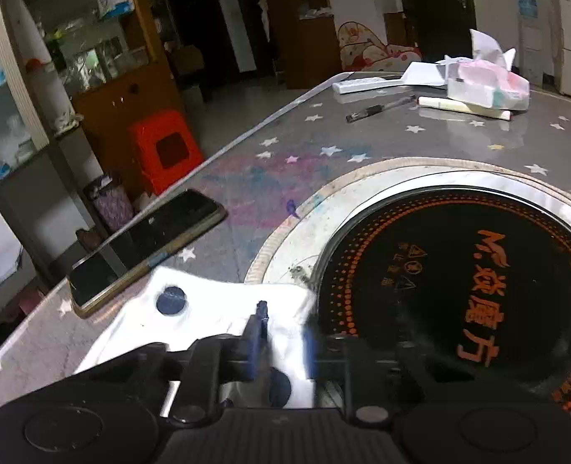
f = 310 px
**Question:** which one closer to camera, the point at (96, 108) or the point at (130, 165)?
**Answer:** point at (96, 108)

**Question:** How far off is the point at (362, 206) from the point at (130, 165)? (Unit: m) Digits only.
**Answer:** 1.88

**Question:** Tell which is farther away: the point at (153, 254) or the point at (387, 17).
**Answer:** point at (387, 17)

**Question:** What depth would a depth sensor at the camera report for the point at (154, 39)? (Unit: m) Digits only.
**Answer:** 1.70

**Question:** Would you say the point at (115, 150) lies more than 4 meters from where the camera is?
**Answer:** No.

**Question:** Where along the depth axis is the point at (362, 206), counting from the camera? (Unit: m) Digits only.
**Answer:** 0.25

